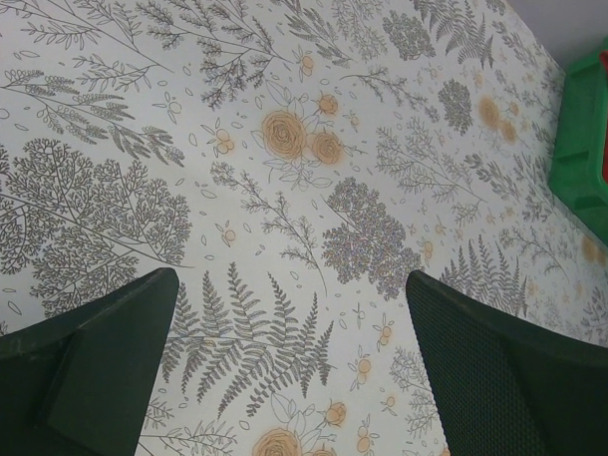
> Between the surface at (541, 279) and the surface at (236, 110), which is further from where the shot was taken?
The surface at (541, 279)
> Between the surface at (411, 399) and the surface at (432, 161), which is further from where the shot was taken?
The surface at (432, 161)
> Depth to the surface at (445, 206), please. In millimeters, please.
399mm
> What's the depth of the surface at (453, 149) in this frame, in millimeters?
418mm
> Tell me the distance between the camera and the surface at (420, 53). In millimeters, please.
410mm
